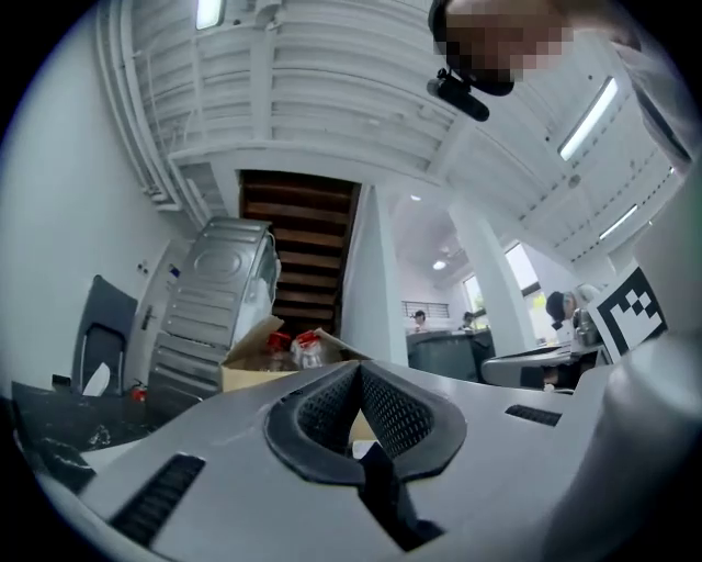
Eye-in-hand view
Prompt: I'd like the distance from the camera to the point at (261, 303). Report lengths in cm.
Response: about 96.6cm

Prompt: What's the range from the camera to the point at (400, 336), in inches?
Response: about 33.5in

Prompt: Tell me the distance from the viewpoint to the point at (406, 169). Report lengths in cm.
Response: about 133.9cm

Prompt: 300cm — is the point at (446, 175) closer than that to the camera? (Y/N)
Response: Y

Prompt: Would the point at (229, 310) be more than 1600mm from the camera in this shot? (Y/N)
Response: N

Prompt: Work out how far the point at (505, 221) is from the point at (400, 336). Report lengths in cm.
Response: about 265.0cm

